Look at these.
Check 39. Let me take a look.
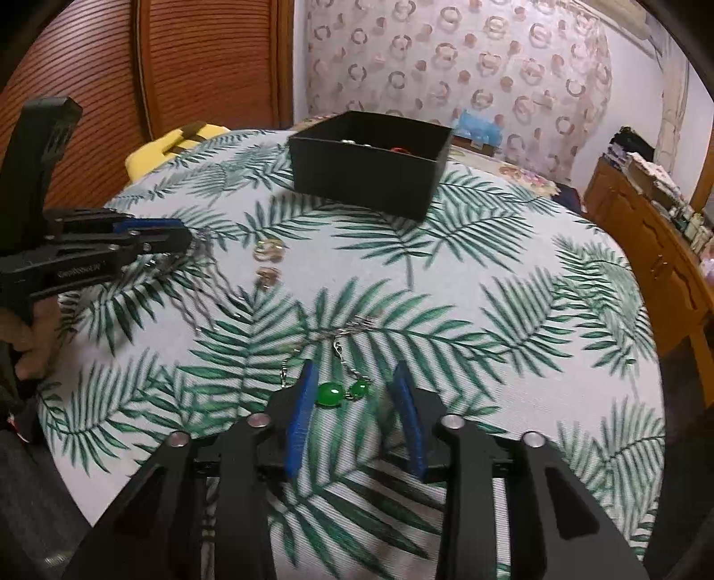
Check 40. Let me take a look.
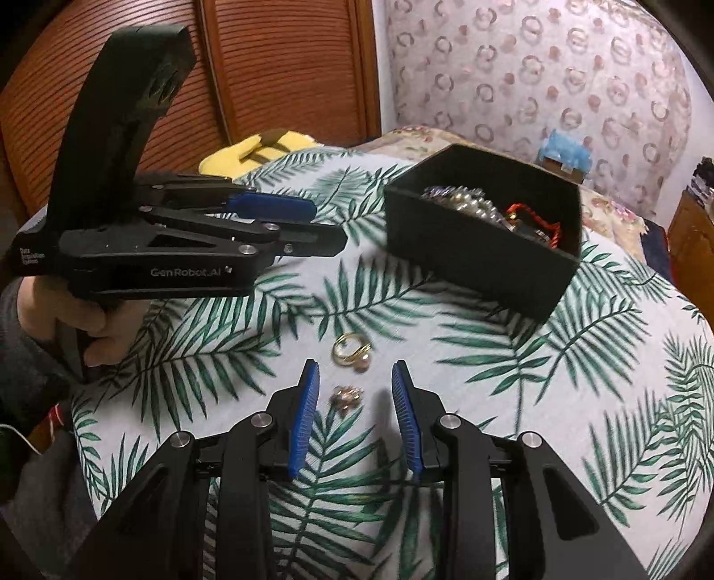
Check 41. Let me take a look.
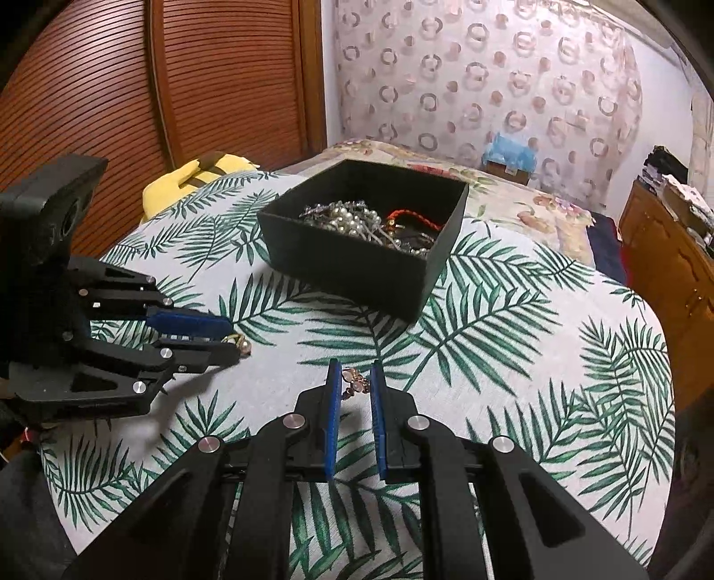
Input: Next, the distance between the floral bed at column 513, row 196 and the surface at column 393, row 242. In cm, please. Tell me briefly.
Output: 106.9 centimeters
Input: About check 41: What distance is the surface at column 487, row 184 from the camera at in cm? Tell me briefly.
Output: Close to 103.2 centimeters.
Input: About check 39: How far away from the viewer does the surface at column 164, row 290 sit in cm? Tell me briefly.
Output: It's 16.3 centimeters away.
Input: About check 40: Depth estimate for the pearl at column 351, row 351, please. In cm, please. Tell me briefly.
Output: I'd say 15.5 centimeters.
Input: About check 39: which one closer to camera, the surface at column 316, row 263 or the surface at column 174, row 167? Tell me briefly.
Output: The surface at column 316, row 263, it seems.
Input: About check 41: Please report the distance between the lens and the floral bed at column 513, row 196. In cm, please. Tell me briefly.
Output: The camera is 96.9 centimeters from the floral bed at column 513, row 196.
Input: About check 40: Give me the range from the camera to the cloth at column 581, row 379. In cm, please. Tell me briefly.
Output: Maybe 11.9 centimeters.
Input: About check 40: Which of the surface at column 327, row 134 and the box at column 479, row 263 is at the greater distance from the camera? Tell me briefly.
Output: The surface at column 327, row 134 is farther.
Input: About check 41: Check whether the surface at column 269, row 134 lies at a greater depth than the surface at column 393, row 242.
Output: Yes.
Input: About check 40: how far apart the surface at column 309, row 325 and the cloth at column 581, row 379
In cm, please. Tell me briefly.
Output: My estimate is 17.6 centimeters.
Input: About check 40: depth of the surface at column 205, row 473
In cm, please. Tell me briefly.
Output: The camera is 5.7 centimeters from the surface at column 205, row 473.
